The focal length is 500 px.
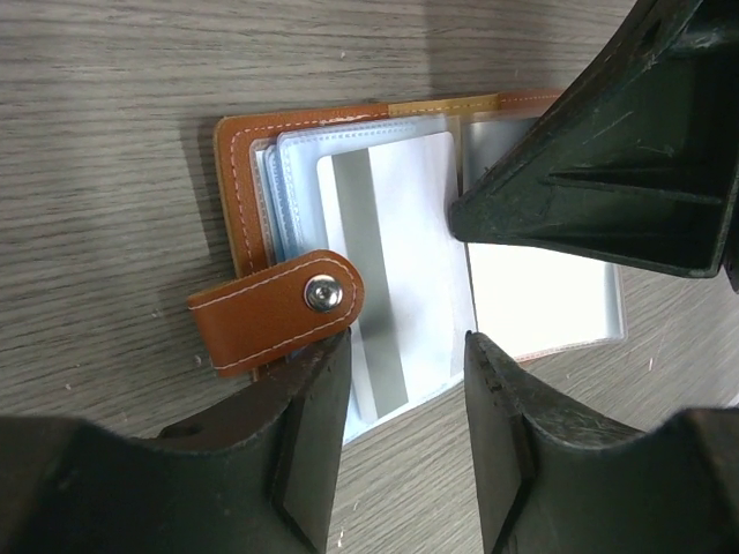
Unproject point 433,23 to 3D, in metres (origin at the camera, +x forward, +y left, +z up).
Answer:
(0.163, -0.021, 0.084)

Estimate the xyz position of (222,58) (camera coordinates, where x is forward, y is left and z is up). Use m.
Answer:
(0.127, 0.036, 0.054)

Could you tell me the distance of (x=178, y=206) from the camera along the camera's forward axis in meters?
0.126

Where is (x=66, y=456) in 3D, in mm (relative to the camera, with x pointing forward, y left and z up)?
(36, 21, -13)

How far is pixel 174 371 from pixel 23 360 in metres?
0.032

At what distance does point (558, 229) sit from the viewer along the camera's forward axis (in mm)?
153

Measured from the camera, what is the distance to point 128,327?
12.4 cm

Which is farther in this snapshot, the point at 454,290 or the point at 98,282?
the point at 454,290

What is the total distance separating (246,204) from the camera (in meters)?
0.130

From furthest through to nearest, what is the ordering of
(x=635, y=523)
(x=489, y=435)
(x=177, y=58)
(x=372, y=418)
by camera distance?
(x=372, y=418) → (x=177, y=58) → (x=489, y=435) → (x=635, y=523)

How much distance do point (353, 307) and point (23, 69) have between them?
87mm

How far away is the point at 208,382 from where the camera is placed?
0.137 metres

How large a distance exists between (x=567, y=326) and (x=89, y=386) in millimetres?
175

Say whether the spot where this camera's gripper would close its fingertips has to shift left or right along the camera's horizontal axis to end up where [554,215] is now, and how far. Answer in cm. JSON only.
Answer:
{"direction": "right", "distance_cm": 4.7}

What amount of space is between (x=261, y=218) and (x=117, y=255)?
3.4cm

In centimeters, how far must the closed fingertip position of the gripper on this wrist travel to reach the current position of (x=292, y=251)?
4.2

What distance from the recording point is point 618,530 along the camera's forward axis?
46 mm

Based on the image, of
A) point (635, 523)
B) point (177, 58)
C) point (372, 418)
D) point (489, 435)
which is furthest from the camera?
point (372, 418)

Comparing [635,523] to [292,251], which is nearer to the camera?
[635,523]

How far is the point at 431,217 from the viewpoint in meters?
0.165

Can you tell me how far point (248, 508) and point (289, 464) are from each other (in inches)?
0.75

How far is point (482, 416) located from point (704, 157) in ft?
0.299

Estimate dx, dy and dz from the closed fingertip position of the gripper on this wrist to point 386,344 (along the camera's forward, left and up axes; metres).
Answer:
(0.015, 0.005, -0.003)

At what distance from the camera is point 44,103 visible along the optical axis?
4.26 inches

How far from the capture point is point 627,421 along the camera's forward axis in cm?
29.6

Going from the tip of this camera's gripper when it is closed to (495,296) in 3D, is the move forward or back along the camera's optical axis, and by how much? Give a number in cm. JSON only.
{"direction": "forward", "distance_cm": 3.9}

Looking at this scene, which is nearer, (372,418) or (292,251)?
(292,251)
